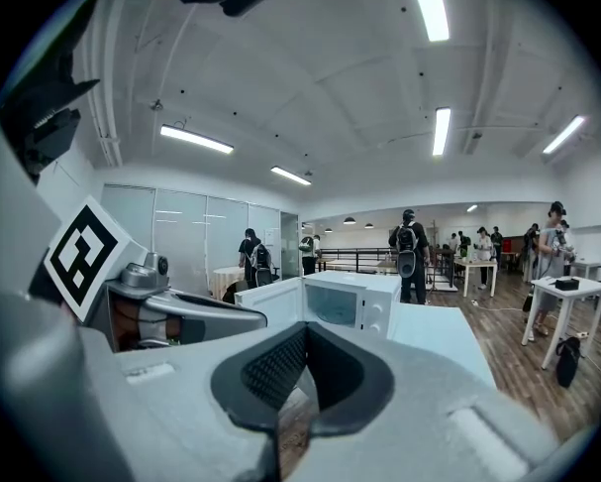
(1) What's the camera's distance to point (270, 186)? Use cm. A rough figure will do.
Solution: 430 cm
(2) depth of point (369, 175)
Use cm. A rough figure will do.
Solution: 375 cm
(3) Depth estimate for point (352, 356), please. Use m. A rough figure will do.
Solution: 0.06 m
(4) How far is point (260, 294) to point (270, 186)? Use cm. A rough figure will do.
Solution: 424 cm
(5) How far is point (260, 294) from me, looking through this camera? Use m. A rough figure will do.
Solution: 0.53 m
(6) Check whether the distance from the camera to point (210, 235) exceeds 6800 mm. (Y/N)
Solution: N
